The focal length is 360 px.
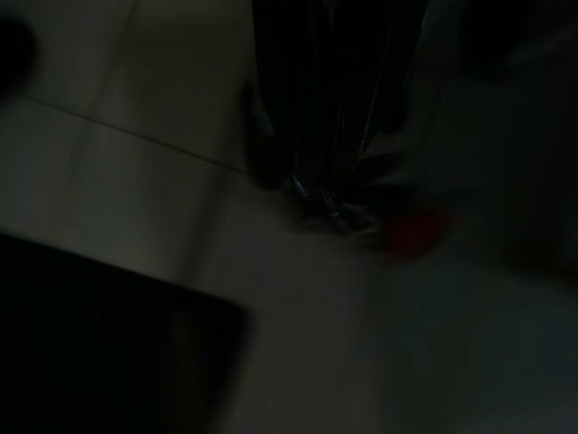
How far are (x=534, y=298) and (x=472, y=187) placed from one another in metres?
0.276

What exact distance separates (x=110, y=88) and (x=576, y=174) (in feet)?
3.151

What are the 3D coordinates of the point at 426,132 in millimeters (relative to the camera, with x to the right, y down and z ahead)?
(288, -189, 742)

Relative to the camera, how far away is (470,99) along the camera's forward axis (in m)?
0.753

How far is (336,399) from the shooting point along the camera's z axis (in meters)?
0.713

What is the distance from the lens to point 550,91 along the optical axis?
2.536 ft

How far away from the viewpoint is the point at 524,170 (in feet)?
2.522

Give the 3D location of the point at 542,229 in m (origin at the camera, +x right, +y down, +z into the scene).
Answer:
(0.548, 0.013, 0.764)

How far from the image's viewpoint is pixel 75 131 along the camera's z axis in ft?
2.096

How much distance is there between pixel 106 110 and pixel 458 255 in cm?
74.7

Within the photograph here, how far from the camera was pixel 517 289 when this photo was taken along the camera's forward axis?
2.501ft

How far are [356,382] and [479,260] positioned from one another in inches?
14.32

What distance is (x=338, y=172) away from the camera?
0.086 m

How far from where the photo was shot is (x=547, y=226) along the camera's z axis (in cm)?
76.0

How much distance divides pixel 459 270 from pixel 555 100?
43.2cm

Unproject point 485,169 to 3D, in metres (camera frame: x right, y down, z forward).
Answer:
(0.422, -0.115, 0.761)

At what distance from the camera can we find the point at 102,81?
0.642 metres

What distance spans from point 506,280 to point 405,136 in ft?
1.244
